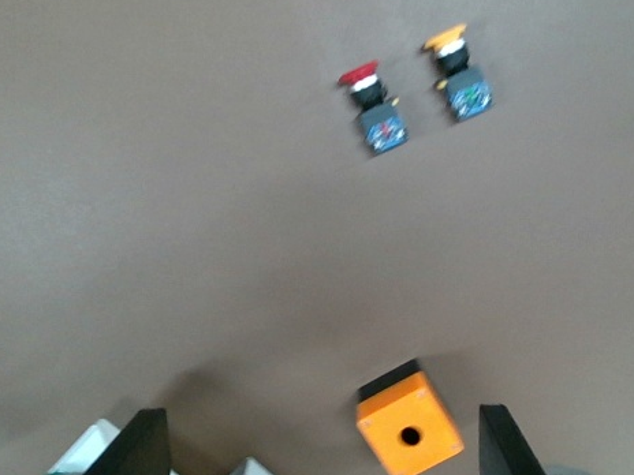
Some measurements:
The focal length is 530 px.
The estimated depth of the orange box at [405, 423] from the camera is 49.8 cm.
Edge to edge, the orange box at [405, 423] spans 8.0 cm.
